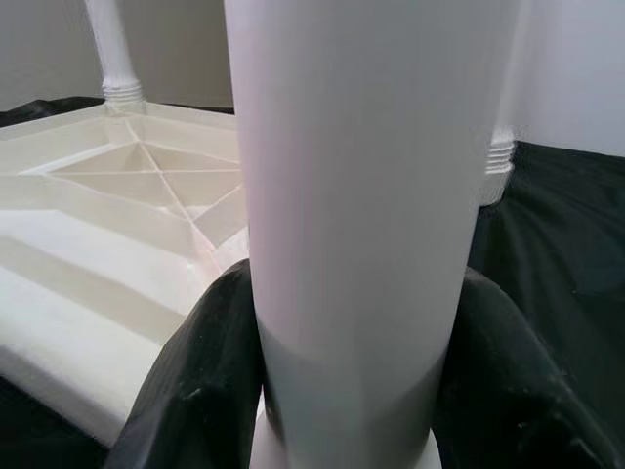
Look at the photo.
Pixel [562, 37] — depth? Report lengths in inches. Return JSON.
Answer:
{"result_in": 15.4}
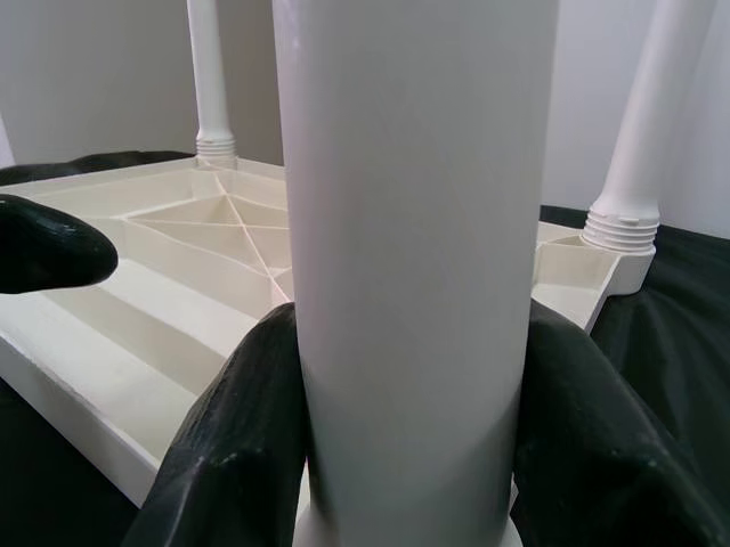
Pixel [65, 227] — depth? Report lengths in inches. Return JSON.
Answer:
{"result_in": 4.7}
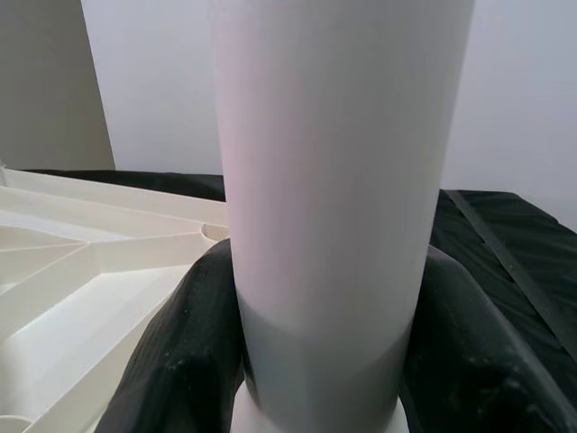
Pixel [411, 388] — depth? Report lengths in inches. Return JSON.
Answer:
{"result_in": 2.6}
